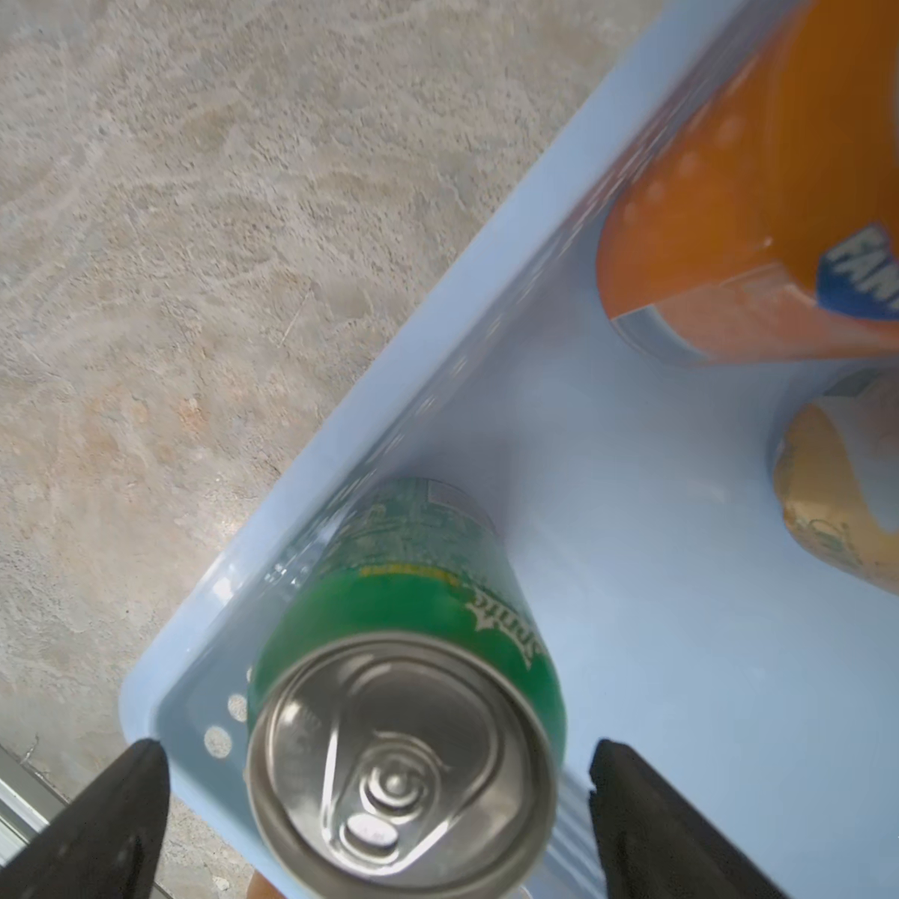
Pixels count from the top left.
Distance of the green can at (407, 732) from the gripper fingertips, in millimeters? The fingertips are 13mm from the green can at (407, 732).
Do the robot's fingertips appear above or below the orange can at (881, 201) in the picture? In the picture, the robot's fingertips are below the orange can at (881, 201).
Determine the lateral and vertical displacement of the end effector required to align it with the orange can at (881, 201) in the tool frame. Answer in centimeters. To center the orange can at (881, 201) on the tool axis, the gripper moves 6.9cm to the right and 8.8cm up.
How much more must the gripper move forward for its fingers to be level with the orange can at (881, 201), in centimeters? 1.6cm in the pointing direction.
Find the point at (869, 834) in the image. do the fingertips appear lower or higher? In the image, the fingertips appear higher than the point at (869, 834).
